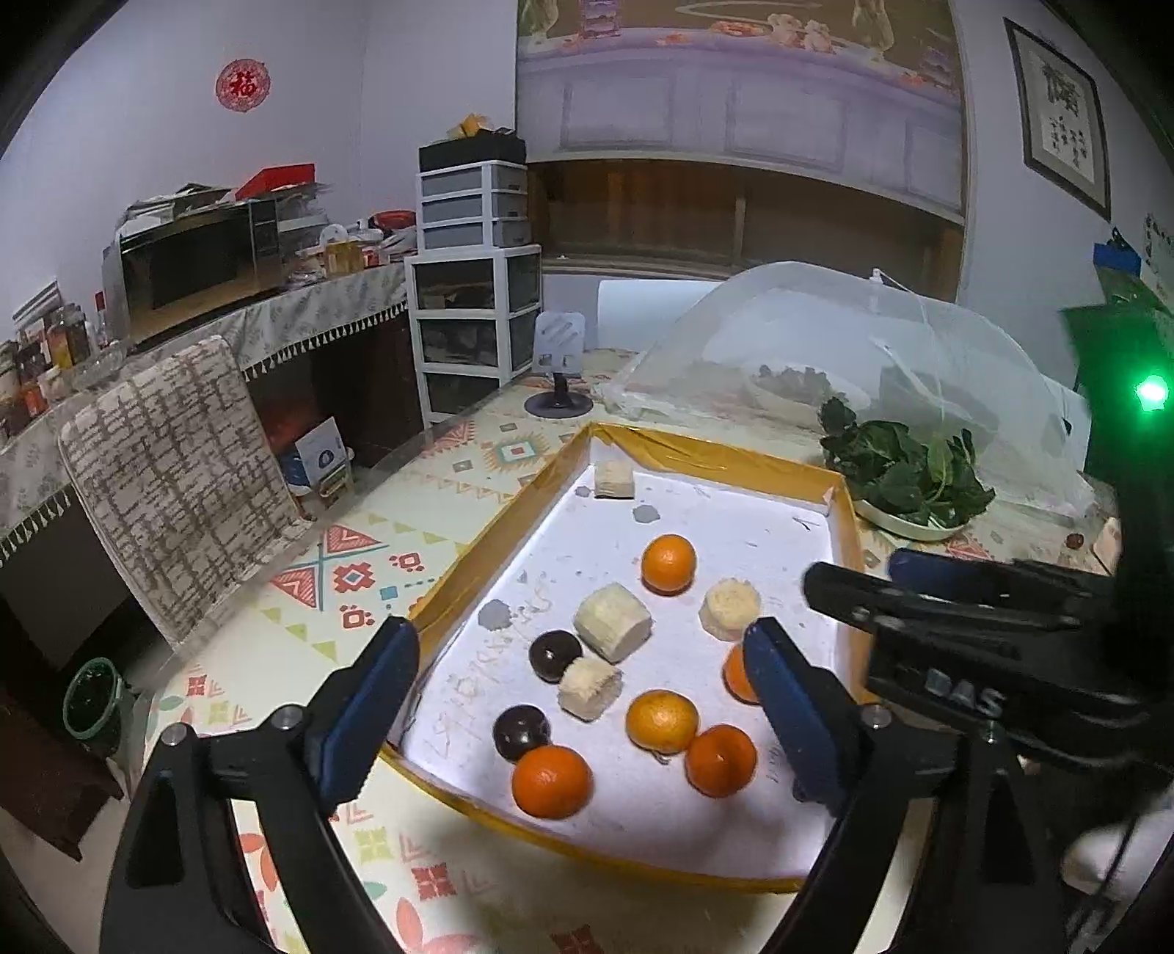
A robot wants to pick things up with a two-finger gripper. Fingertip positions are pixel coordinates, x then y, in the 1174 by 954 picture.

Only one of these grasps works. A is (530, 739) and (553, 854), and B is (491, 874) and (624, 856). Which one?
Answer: A

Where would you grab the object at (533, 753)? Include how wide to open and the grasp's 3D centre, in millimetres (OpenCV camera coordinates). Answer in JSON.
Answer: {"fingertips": [[492, 800], [614, 782]], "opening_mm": 55, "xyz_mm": [-13, 130, 168]}

